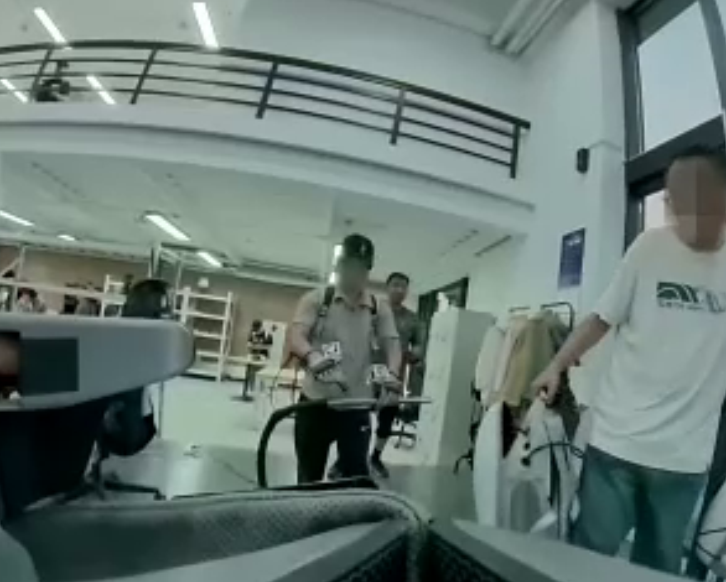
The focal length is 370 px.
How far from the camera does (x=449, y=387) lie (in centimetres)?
337.0

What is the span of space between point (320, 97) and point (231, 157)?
1000 millimetres

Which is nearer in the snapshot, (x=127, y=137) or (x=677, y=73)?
(x=677, y=73)

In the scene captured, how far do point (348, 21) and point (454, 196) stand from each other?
2198 mm

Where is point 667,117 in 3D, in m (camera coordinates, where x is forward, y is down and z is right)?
(1.991, -1.289, 2.036)

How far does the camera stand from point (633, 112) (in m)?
2.29

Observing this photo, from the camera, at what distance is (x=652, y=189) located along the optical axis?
6.861 ft

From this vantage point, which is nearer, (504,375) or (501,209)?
(504,375)

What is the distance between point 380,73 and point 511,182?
164.1cm

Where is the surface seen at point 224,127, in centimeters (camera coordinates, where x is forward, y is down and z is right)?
(289.2, -130.1, -111.5)

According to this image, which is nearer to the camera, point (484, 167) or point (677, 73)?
point (677, 73)

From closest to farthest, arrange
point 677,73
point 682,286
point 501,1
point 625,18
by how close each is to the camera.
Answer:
point 682,286
point 677,73
point 625,18
point 501,1

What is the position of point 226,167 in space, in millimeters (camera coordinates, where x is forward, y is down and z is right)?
(2936, -986, -1087)

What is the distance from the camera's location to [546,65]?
319.5 centimetres

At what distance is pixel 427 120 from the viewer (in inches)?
134.14

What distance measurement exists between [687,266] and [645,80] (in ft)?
7.92

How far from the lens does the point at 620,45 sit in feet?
7.94

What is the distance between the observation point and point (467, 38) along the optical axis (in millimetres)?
3640

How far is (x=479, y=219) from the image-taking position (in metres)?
3.14

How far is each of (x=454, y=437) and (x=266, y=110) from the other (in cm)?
344.7

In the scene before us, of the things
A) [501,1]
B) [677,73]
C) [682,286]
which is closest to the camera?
[682,286]

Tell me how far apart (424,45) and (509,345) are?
3.17 m

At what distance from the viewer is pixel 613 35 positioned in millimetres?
2425
